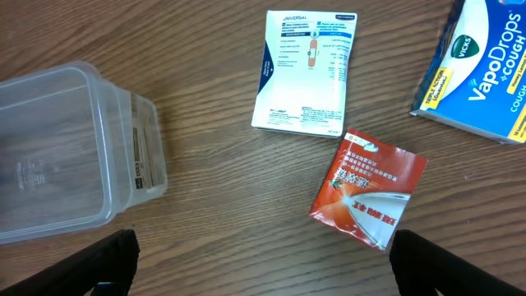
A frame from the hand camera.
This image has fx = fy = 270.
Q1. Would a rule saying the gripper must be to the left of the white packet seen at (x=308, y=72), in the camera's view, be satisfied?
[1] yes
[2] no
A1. [1] yes

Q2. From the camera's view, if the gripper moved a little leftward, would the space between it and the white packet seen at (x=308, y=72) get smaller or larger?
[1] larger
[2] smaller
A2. [1] larger

